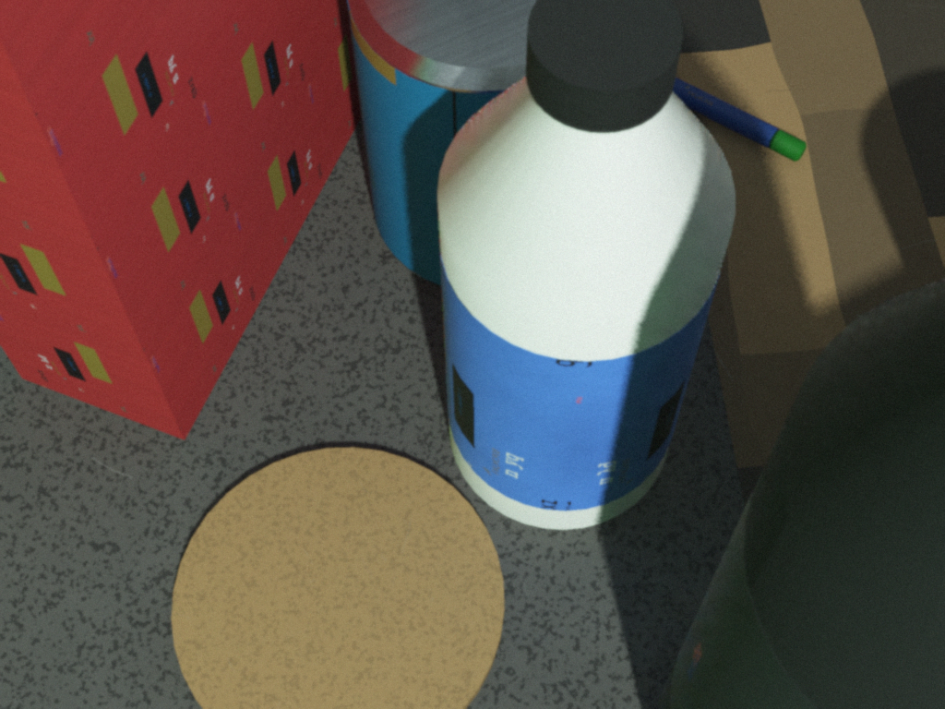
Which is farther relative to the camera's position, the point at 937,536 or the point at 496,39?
the point at 496,39

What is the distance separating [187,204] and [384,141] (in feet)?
0.200

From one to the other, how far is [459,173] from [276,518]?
0.145 meters

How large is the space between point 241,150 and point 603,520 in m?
0.150

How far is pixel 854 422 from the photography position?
0.658ft

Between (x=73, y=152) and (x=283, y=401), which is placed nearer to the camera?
(x=73, y=152)

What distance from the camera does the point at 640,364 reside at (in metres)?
0.320

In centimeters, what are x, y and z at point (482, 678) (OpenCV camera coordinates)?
(0.3, 9.0, 38.3)

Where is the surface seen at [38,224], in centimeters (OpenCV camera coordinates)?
(-10.3, -3.1, 32.7)

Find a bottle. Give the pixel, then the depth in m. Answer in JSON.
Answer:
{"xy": [579, 265], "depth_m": 0.290}

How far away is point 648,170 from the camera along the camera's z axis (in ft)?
0.925

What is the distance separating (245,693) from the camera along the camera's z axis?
0.382 meters

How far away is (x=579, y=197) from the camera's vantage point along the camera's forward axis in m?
0.282

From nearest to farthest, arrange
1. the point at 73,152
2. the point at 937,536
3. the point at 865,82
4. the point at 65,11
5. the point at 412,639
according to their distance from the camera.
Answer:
the point at 937,536, the point at 65,11, the point at 73,152, the point at 412,639, the point at 865,82

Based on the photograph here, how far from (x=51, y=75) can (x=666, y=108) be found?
0.126m

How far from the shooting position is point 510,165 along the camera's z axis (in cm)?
28.8

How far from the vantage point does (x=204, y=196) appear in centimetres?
37.4

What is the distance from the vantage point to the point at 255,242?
42.2cm
